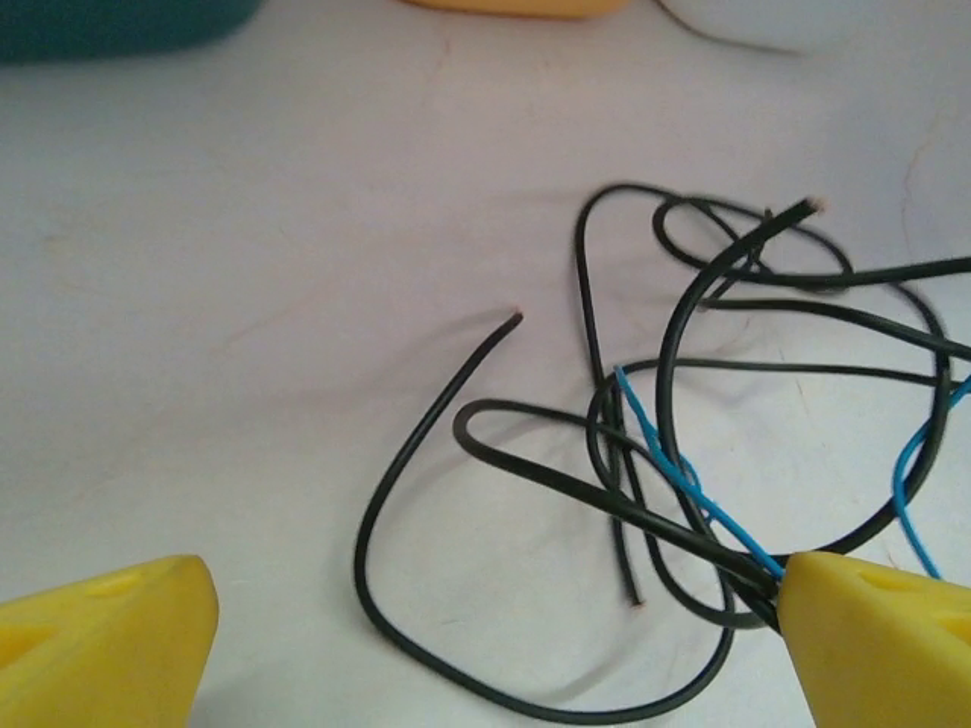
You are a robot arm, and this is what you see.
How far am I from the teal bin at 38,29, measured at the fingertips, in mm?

156

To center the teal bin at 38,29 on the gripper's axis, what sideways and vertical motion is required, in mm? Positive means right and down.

-103, -82

